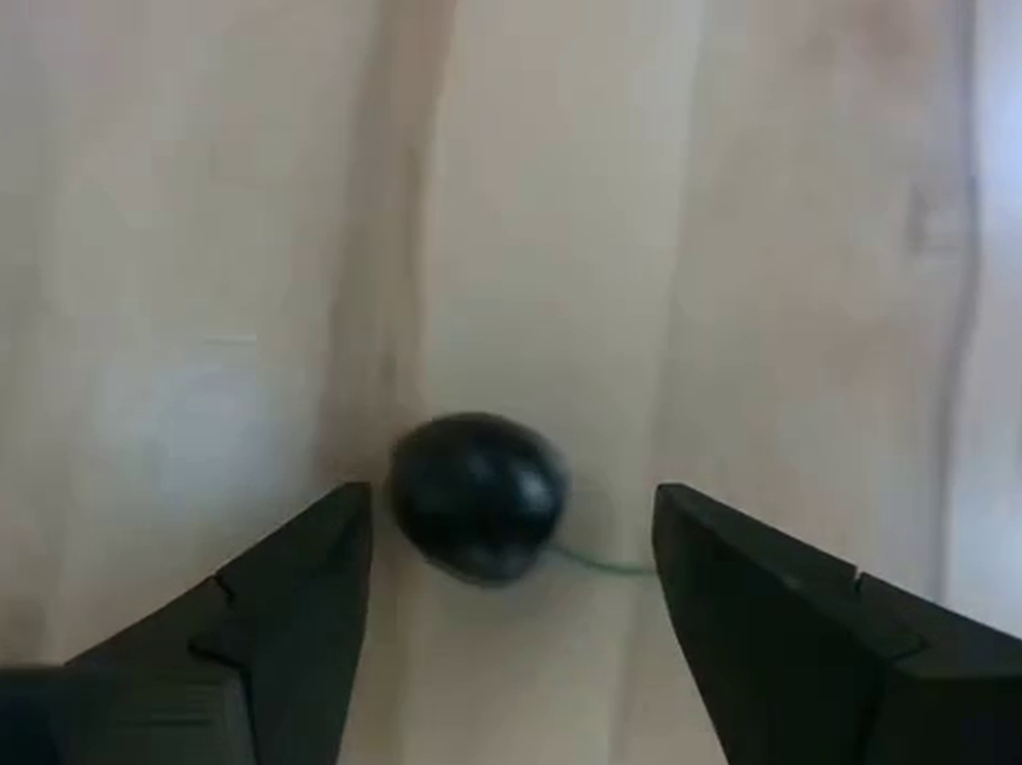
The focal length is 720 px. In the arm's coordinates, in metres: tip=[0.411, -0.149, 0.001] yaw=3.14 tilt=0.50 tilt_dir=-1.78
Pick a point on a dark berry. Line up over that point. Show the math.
Dark berry: pixel (477, 494)
Where the gripper would land: (531, 515)
Error right in the image ~ -0.009 m
Error up in the image ~ 0.003 m
Image right, in the arm's axes = (cos(yaw), sin(yaw)) = (cos(3.14), sin(3.14)) = (-1.000, 0.002)
Image up, in the arm's axes = (-sin(yaw), cos(yaw)) = (-0.002, -1.000)
Move = error right * image right + error up * image up = -0.009 * (-1.000, 0.002) + 0.003 * (-0.002, -1.000) = (0.009, -0.003) m
Goal = tip + move = (0.411, -0.149) + (0.009, -0.003) = (0.420, -0.152) m
Length of the move = sqrt(0.009**2 + (-0.003)**2) = 0.009 m
Lined up already (within 0.02 m)? 0.009 < 0.02, so yes
